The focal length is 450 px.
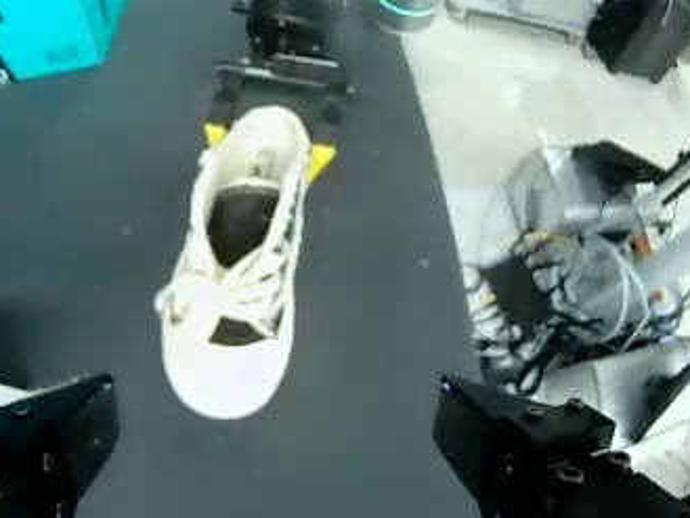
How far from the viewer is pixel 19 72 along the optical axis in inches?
15.72

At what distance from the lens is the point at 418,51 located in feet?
5.344

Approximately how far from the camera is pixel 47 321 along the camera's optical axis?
0.315 meters

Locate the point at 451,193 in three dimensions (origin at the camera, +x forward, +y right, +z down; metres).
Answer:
(1.270, 0.317, -0.185)

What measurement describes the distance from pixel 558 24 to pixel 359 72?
189.3 centimetres

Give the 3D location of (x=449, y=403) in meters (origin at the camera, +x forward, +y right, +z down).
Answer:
(0.105, 0.027, 0.036)

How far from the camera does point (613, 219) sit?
104.6 cm

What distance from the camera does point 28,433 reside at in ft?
0.197

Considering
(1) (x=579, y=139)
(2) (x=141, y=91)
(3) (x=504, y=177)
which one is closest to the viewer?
(2) (x=141, y=91)

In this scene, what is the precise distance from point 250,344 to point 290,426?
0.085m

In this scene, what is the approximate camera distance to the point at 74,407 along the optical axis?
7.5 centimetres

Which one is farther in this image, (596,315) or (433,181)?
(596,315)

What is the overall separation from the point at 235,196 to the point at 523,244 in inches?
38.74

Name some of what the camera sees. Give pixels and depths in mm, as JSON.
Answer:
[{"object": "shoe", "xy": [242, 240], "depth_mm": 306}]

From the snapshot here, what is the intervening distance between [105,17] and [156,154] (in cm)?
22.1

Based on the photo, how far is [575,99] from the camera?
1.724 m

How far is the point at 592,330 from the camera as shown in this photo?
100.8 centimetres

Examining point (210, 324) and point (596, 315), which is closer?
point (210, 324)
